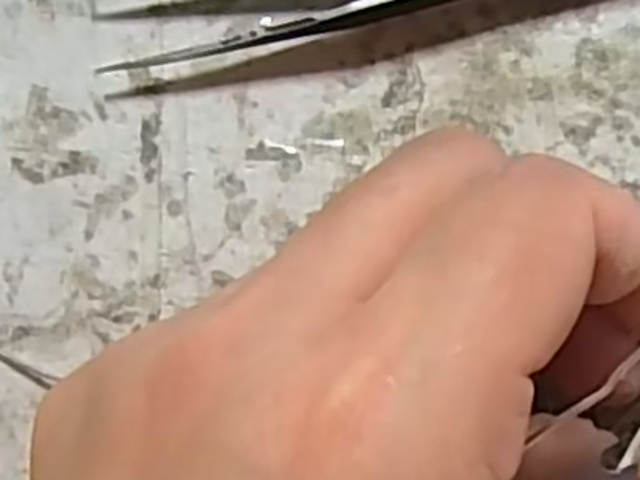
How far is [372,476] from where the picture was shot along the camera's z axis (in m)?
0.10

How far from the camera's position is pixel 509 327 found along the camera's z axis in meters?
0.11

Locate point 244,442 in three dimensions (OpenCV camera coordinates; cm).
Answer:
(-0.8, 2.1, 10.4)

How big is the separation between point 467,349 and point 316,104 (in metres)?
0.07

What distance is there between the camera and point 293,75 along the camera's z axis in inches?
6.70

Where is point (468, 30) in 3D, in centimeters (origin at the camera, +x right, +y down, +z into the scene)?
(2.6, -3.6, 16.5)

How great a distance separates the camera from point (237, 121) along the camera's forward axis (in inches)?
6.70

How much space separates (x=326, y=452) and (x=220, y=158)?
0.264 feet

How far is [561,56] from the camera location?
16.3 centimetres

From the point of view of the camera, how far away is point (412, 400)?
0.334ft

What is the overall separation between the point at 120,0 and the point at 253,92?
29mm

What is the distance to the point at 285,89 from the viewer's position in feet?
0.56

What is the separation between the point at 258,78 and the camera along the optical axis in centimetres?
17.1

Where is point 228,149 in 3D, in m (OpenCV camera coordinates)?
(-0.015, -0.016, 0.170)

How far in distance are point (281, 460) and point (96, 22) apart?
0.10 m

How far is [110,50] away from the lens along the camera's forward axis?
174mm

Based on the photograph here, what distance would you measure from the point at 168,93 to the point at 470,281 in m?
0.08

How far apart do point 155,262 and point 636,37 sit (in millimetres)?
91
